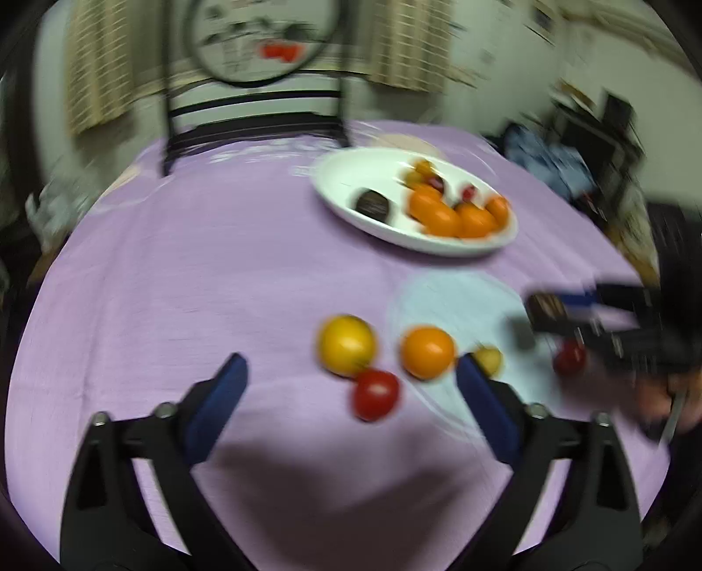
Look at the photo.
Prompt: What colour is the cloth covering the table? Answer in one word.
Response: Purple

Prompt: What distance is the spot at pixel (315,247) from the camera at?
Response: 24.7 cm

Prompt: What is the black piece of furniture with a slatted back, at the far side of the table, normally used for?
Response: Sitting on

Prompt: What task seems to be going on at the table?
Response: Sorting or moving fruit with grippers

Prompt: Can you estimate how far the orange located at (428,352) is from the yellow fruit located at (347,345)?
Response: 4.9 cm

